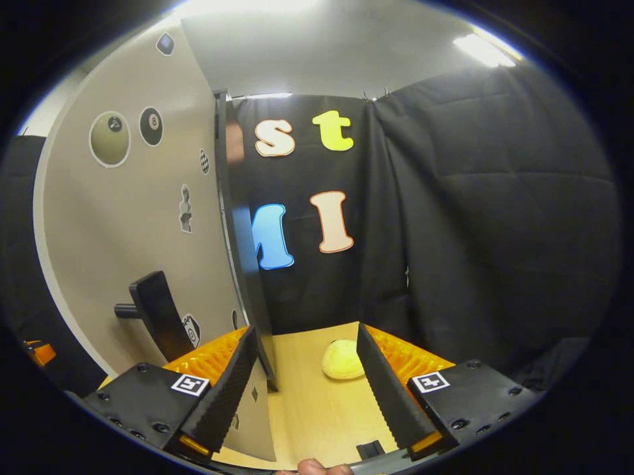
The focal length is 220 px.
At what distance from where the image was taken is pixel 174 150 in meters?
0.18

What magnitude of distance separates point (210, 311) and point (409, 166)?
1.01 m

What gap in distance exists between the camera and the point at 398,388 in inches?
2.52

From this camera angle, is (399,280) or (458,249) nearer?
(458,249)

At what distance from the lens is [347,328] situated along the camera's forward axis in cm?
90.6

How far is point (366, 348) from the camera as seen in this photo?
0.384 ft

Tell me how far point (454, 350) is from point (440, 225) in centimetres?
67.9

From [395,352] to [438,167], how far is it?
90.0 centimetres

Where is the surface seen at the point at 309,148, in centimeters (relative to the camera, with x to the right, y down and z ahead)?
(-3.1, -48.8, 92.8)

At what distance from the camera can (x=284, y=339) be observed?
2.703 ft

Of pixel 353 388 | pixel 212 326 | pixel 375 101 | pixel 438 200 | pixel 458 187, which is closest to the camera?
pixel 212 326

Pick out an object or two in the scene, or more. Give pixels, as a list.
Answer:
- dark handle [156, 315]

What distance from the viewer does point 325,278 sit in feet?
3.21

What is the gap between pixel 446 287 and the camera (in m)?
0.78

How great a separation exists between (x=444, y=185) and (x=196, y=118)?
2.876ft

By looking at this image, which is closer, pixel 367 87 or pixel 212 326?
pixel 212 326

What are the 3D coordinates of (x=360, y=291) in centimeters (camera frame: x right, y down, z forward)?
(23.1, 31.5, 104.5)

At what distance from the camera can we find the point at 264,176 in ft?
2.85
